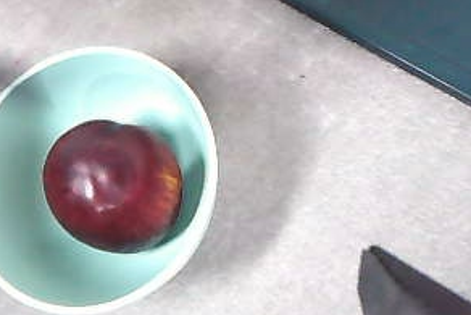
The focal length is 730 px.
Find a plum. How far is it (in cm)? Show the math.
Location: (113, 184)
Opposite edges: (42, 185), (181, 185)
Apparent span = 181 - 42 = 139 px
Actual span ~ 6.2 cm
Distance = focal length * actual span / apparent span = 730 * 6.2 / 139 = 32.6 cm
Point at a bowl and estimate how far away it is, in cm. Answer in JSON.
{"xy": [4, 199], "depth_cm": 34.5}
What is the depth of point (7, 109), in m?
0.350
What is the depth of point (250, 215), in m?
0.346
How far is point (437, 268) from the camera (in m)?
0.313
